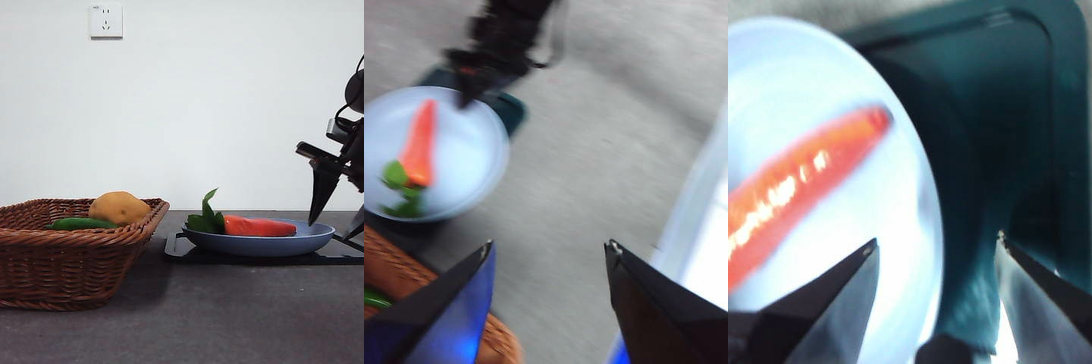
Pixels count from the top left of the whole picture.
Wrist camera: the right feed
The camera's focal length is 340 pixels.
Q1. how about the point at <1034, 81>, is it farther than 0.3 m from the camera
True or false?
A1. false

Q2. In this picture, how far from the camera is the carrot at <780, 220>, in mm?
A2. around 170 mm

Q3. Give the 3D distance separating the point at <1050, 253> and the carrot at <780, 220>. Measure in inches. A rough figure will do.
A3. around 5 in

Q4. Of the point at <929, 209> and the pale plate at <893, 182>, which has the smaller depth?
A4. the point at <929, 209>

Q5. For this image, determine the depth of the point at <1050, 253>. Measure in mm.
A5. around 135 mm

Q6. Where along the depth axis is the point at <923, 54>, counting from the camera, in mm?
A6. around 152 mm

